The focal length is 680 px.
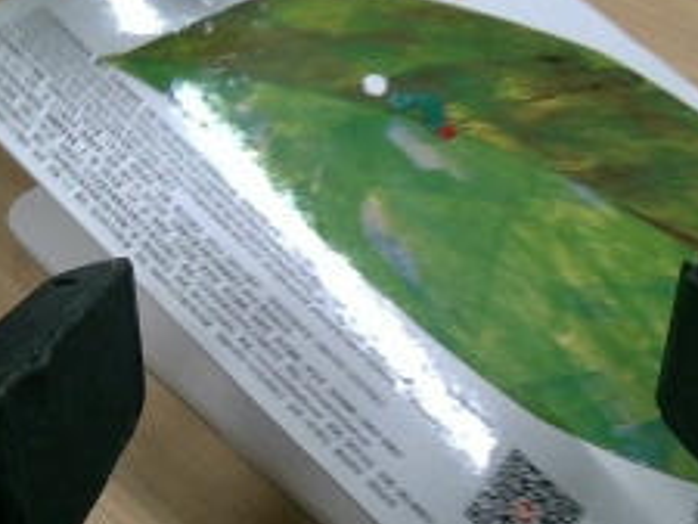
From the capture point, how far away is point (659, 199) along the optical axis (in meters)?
0.145

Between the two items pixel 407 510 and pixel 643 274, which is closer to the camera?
pixel 407 510

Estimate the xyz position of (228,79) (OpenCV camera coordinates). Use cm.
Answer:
(-2.6, -3.9, 14.6)

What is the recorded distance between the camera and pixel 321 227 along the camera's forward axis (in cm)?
13.2

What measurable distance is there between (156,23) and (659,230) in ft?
0.385

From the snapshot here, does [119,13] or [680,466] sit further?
[119,13]

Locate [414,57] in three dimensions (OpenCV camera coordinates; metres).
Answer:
(0.015, -0.046, 0.154)

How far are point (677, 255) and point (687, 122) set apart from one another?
3.9 cm

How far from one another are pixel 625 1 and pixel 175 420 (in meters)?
0.213

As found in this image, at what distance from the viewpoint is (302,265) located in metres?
0.127

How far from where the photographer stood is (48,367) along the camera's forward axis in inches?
2.68

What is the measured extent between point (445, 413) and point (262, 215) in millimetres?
51

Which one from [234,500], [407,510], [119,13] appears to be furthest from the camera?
[119,13]

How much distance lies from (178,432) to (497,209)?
79 mm

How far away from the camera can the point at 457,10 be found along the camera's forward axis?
162 mm

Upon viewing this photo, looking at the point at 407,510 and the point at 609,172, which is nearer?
the point at 407,510

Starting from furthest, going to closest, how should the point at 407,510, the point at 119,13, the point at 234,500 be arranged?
the point at 119,13 → the point at 234,500 → the point at 407,510

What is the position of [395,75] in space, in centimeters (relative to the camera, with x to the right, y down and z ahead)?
(1.0, -4.1, 15.1)

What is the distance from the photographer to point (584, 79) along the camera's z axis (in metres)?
0.157

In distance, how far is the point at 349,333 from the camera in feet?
0.399

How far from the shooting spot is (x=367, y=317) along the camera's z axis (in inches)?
4.88

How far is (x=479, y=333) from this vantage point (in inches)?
4.92

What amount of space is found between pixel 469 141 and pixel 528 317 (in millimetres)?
41
